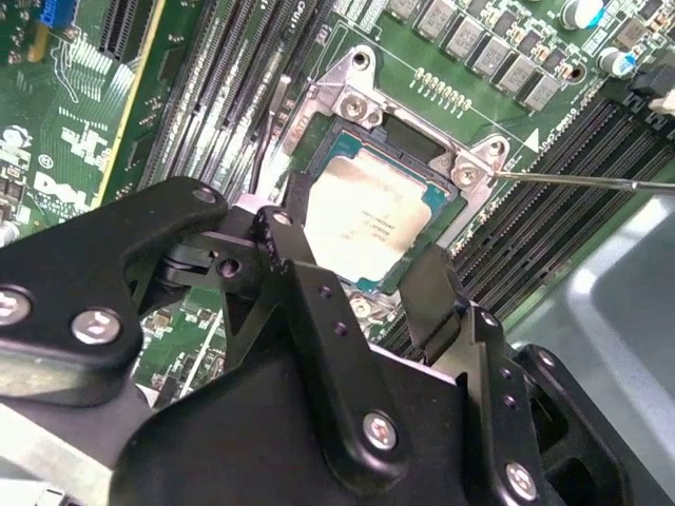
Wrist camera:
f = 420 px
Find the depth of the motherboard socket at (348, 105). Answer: Approximately 13.7 cm
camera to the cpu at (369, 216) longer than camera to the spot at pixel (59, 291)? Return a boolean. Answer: True
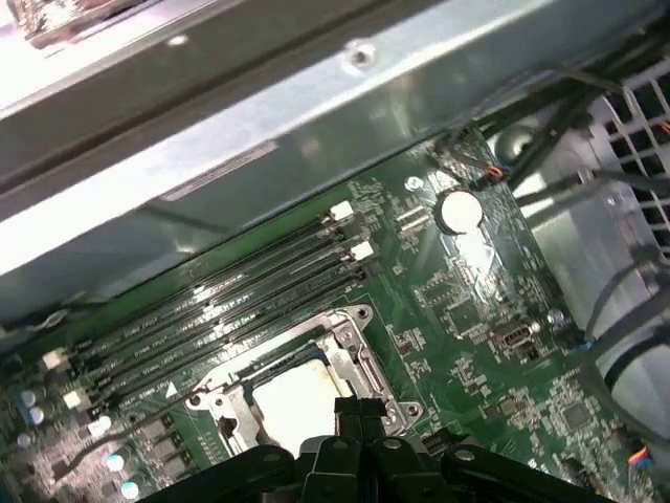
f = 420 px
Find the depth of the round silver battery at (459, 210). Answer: Approximately 20.6 cm
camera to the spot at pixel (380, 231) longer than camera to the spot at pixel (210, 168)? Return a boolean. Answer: True
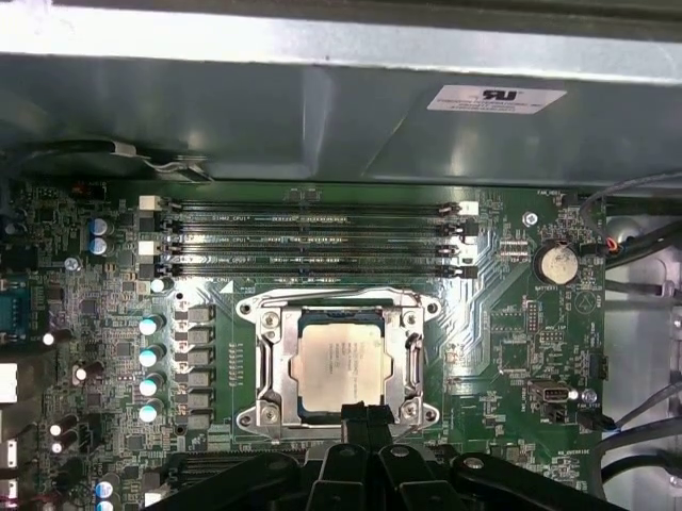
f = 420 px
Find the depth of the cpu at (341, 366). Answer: Approximately 20.7 cm
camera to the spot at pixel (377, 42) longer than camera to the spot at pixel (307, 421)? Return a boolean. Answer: False
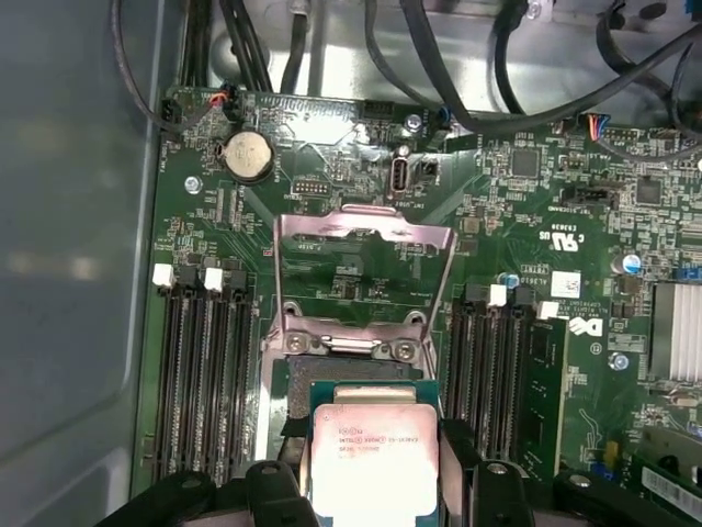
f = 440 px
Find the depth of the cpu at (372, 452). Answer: Approximately 14.3 cm
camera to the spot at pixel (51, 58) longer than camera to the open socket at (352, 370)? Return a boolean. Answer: False
